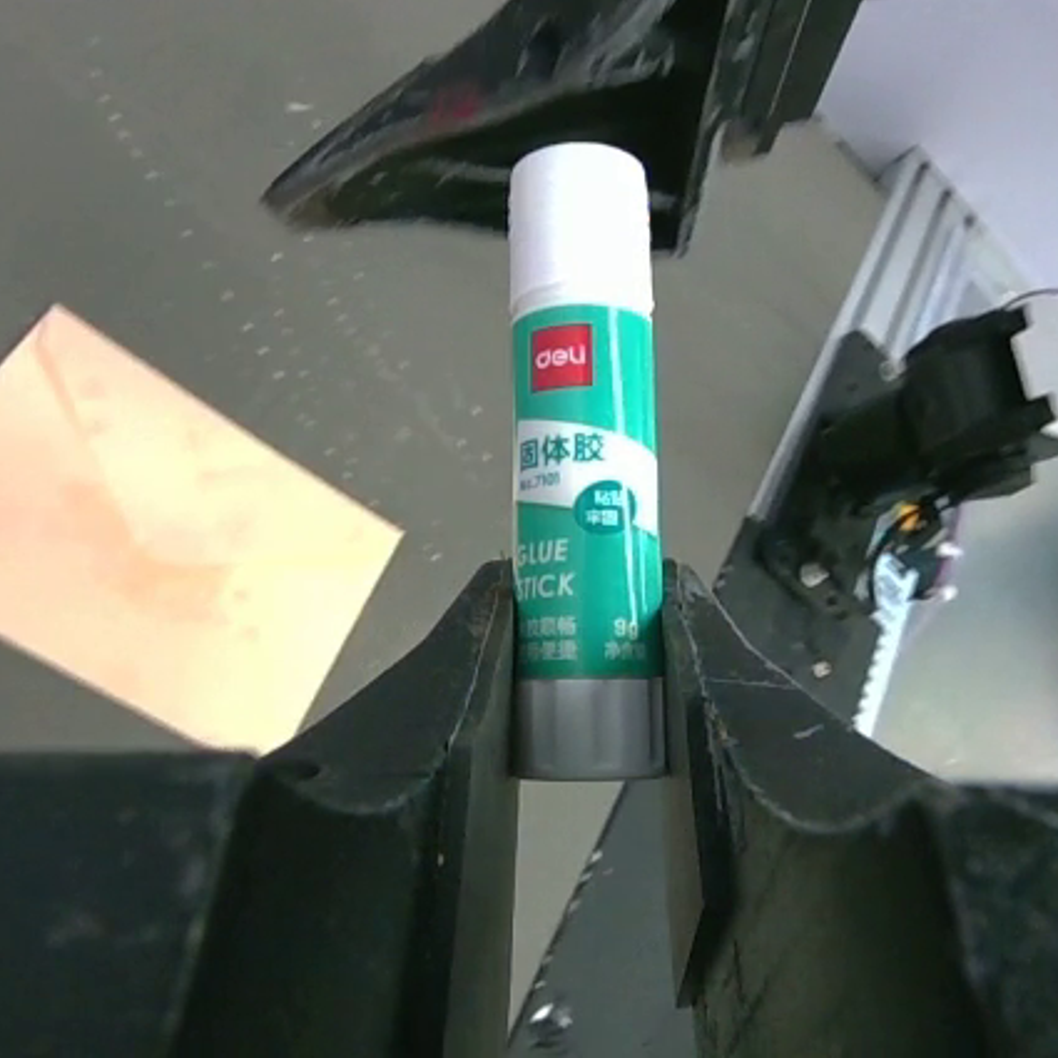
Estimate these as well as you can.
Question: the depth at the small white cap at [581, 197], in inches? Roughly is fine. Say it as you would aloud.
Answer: Five inches.

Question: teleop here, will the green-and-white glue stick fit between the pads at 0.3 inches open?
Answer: No.

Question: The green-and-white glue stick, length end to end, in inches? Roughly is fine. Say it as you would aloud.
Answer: Three inches.

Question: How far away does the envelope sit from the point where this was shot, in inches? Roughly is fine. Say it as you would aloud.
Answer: Fourteen inches.

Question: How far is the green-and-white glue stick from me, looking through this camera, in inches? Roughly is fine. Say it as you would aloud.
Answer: Five inches.

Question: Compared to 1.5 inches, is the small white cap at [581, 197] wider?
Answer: No.

